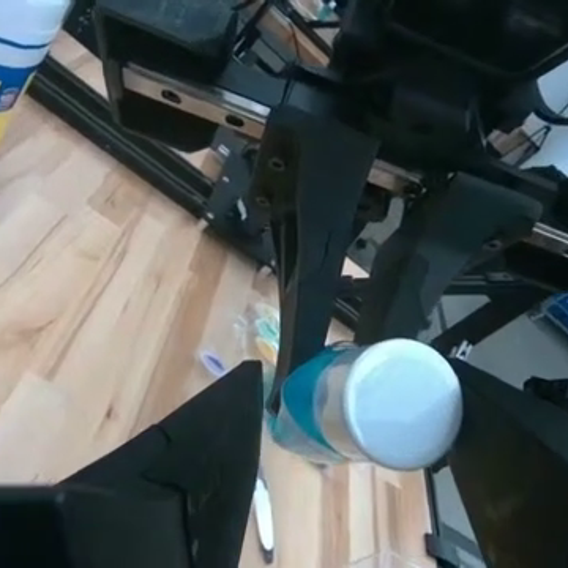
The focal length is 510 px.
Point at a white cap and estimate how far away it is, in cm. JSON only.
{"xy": [404, 393], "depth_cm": 8.9}
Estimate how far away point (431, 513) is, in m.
0.644
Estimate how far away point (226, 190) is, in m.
0.715
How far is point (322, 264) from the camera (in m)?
0.140
